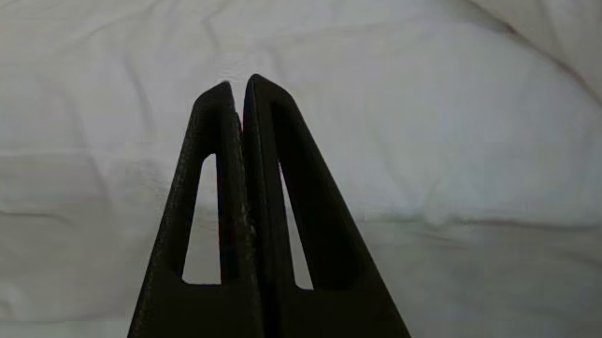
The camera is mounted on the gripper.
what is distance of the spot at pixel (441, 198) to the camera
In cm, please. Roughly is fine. 47 cm
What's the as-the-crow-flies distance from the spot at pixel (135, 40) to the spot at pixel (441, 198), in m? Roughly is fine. 0.28 m
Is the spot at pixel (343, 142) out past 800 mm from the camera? no
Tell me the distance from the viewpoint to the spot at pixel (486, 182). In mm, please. 472 mm
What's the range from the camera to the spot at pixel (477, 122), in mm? 490 mm
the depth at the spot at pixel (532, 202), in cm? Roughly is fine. 47 cm
